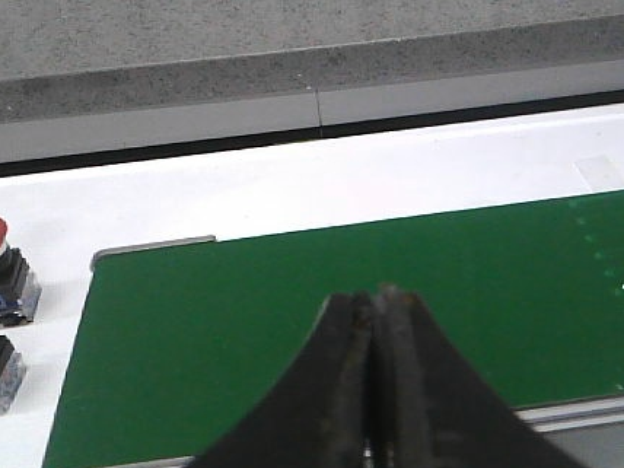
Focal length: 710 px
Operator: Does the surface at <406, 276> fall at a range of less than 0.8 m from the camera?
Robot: Yes.
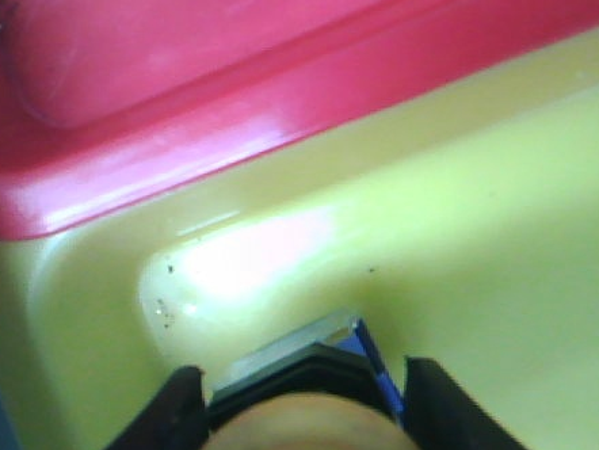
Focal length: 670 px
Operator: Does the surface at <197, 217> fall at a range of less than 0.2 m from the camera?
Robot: Yes.
